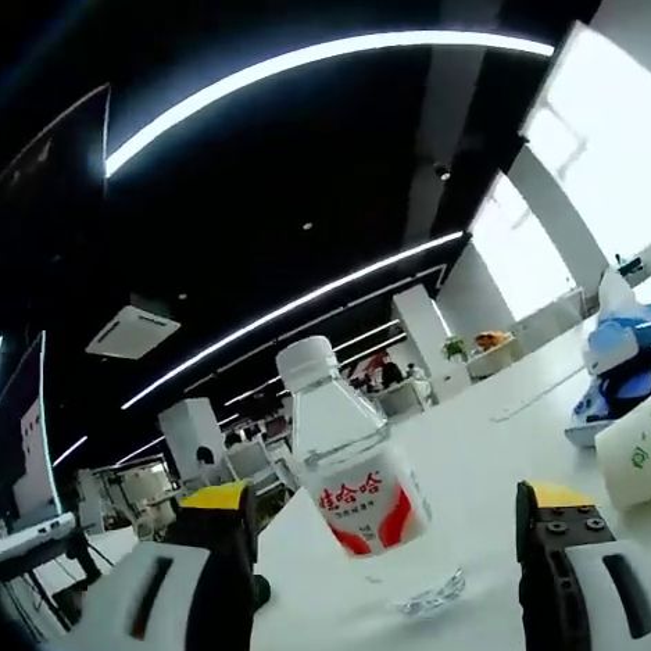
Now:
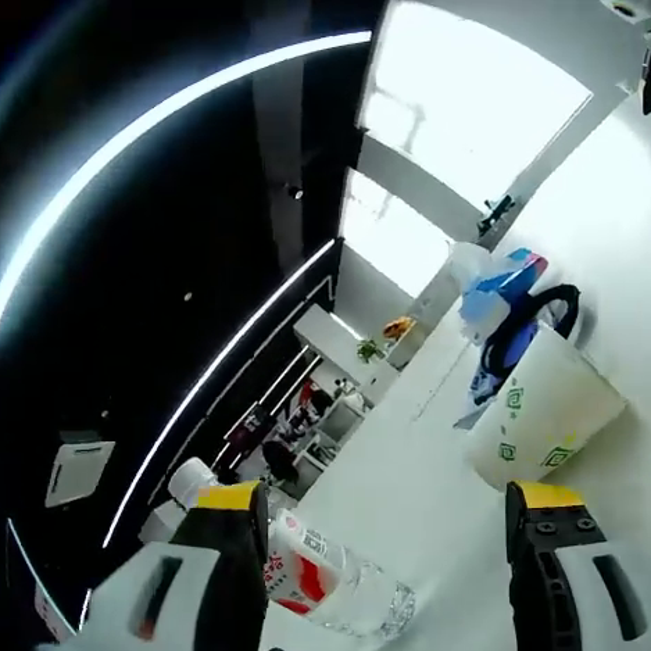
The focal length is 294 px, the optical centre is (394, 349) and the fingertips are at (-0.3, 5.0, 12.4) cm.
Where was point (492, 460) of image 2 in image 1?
[622, 462]
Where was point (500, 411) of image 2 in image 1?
[642, 419]
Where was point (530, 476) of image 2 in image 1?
[644, 492]
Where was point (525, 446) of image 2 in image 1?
out of view
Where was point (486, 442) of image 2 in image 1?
[623, 443]
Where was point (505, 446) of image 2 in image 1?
[640, 451]
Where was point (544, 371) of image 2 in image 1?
out of view
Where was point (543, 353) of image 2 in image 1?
out of view
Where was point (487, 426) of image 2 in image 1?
[626, 430]
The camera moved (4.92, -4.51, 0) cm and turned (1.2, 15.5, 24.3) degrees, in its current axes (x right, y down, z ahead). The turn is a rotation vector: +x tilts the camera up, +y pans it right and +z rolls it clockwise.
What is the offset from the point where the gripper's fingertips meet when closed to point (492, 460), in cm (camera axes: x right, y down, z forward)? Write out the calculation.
Match in image 1: (622, 462)
Lens distortion: too large to triangulate
Estimated depth ~ 14.4 cm
Right of the camera ~ 5.2 cm
Down from the camera ~ 6.0 cm
Offset = (right, down, depth) - fingertips = (5.2, 6.0, 14.4) - (-0.3, 5.0, 12.4) = (5.5, 1.0, 2.0) cm
Would closing now pinch that exact spot? no
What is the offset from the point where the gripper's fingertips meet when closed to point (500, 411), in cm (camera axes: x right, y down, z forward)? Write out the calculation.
Match in image 1: (642, 419)
Lens distortion: too large to triangulate
Estimated depth ~ 14.9 cm
Right of the camera ~ 5.7 cm
Down from the camera ~ 3.4 cm
Offset = (right, down, depth) - fingertips = (5.7, 3.4, 14.9) - (-0.3, 5.0, 12.4) = (6.0, -1.6, 2.5) cm
Would closing now pinch that exact spot? no
